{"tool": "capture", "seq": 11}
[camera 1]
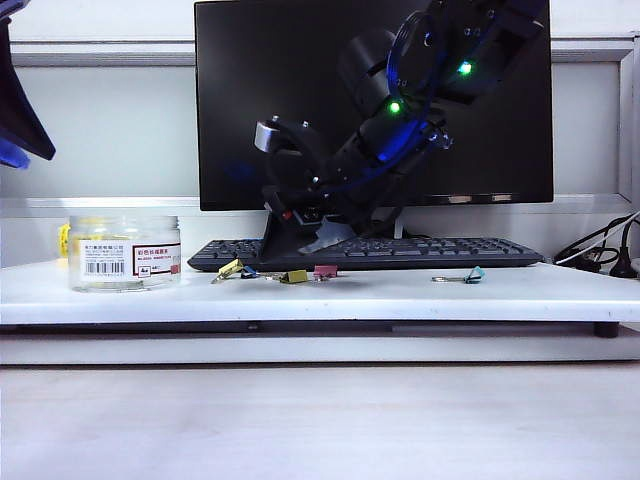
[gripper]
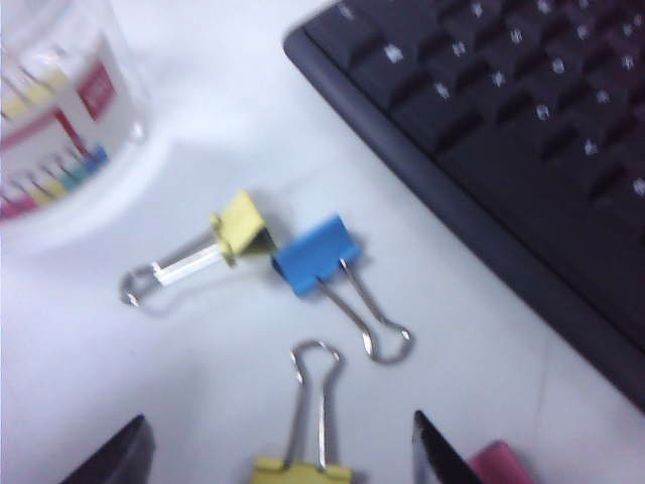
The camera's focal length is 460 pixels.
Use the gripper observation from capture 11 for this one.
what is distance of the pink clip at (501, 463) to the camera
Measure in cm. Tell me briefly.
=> It's about 11.6 centimetres away.
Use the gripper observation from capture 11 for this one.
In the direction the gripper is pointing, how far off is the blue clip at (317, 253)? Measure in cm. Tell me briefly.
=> 5.9 centimetres or so.
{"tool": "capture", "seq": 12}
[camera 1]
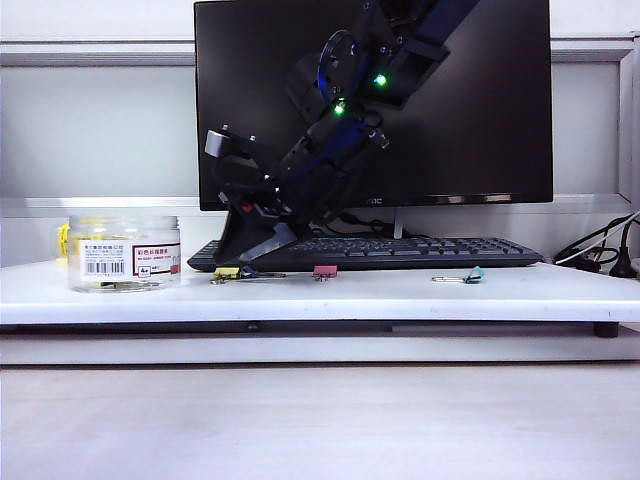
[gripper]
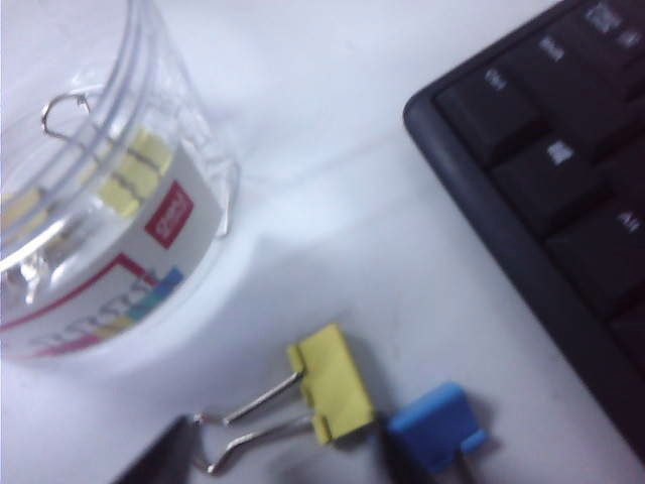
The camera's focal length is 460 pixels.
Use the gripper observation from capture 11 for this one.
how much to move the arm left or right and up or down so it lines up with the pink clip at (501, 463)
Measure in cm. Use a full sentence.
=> 5.2 centimetres to the right and 2.7 centimetres down should do it.
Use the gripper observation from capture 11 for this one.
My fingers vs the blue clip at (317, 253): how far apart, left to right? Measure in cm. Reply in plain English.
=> 0.4 centimetres to the right to line up with the blue clip at (317, 253).
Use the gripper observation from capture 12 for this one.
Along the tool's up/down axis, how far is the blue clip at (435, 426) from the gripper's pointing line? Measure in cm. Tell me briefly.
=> That's 1.4 centimetres down, gripper frame.
